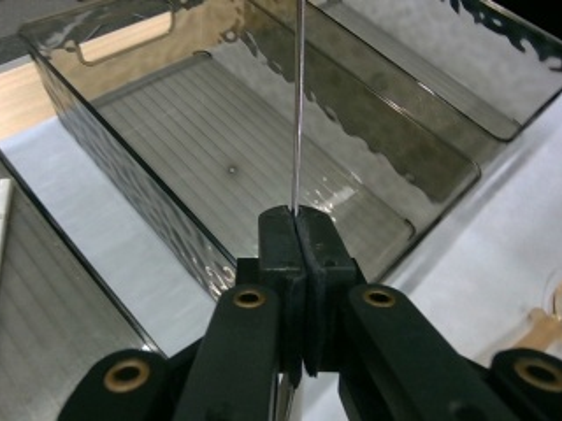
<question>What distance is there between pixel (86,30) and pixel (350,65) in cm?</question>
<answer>From pixel (86,30) to pixel (350,65) it is 19.5 cm.</answer>
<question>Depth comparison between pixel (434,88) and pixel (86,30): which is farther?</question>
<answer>Of pixel (434,88) and pixel (86,30), the more remote from the camera is pixel (434,88).</answer>
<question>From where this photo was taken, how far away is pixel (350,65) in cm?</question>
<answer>Looking through the camera, pixel (350,65) is about 29.4 cm away.</answer>
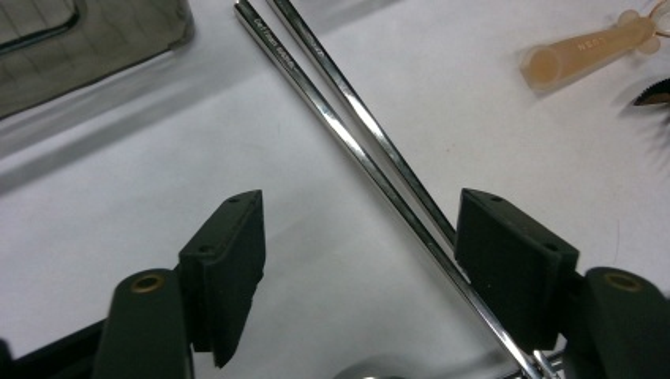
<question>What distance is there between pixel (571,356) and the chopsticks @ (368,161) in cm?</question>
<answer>From pixel (571,356) to the chopsticks @ (368,161) it is 10.0 cm.</answer>
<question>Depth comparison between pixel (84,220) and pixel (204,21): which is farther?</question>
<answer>Of pixel (84,220) and pixel (204,21), the more remote from the camera is pixel (204,21).</answer>
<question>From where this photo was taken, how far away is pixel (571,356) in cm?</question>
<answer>Looking through the camera, pixel (571,356) is about 6.4 cm away.</answer>
